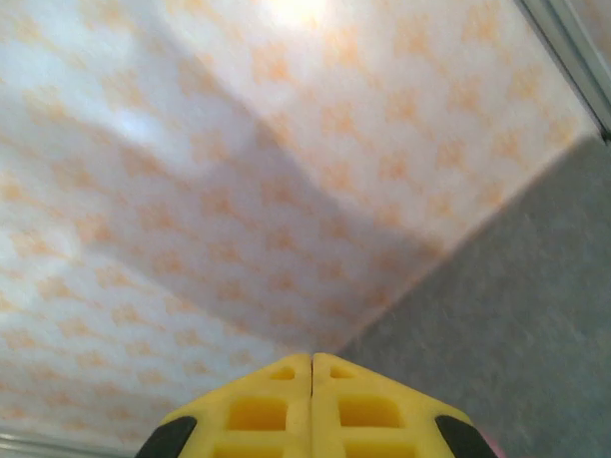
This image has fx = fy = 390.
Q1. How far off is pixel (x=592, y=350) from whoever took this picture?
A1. 48 cm

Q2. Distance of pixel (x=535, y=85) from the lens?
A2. 57 cm

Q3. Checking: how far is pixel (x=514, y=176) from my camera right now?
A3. 66 cm

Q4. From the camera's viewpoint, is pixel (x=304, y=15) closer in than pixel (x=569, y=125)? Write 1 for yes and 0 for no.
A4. 1

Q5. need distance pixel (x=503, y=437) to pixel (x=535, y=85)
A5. 50 cm

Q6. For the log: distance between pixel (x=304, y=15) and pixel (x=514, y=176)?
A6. 44 cm

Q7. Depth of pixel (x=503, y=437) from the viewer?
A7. 51 cm

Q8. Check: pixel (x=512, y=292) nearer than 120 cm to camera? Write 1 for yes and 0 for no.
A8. 1

